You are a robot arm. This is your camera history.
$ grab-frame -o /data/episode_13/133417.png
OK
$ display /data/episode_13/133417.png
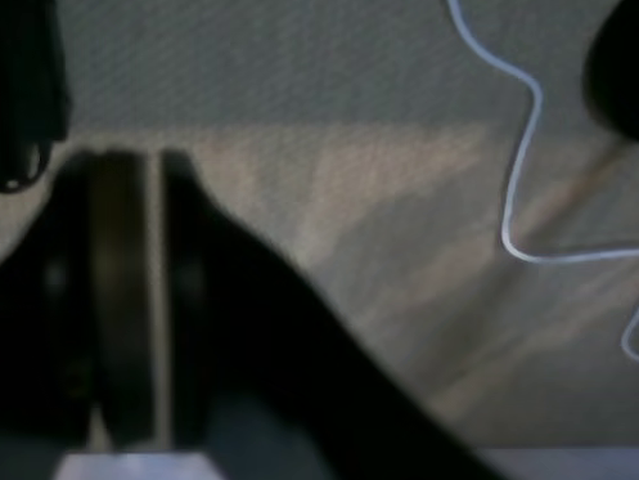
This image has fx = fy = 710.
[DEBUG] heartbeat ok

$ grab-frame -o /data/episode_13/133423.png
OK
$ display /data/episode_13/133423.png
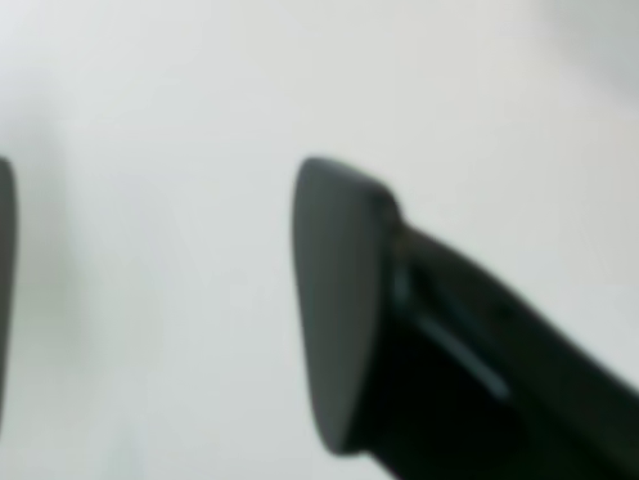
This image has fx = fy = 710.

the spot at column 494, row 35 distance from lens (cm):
23.3
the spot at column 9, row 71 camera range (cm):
21.6
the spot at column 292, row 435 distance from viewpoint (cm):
21.3
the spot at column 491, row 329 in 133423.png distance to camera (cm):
7.8
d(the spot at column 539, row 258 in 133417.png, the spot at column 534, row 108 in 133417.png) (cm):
22.9
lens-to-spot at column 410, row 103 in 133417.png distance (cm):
75.9
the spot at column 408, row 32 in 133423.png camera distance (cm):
23.0
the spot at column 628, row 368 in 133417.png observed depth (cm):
116.5
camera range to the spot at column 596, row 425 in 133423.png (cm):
6.7
